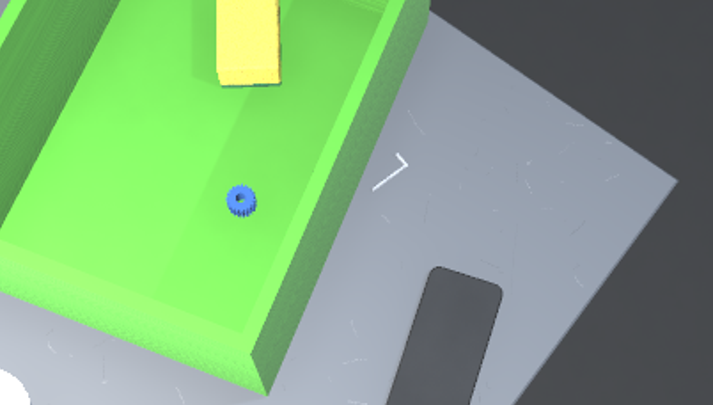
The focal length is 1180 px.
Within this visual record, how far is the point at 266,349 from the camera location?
37.13 inches

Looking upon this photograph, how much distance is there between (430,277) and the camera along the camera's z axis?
3.501ft

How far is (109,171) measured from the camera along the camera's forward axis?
111.0cm

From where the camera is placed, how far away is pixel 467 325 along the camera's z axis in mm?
1052

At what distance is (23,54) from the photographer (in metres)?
1.013

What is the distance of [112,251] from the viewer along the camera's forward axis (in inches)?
42.64

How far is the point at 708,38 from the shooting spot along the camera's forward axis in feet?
6.812

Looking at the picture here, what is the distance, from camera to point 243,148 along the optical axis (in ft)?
3.666

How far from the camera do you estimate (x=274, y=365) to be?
1.008 m
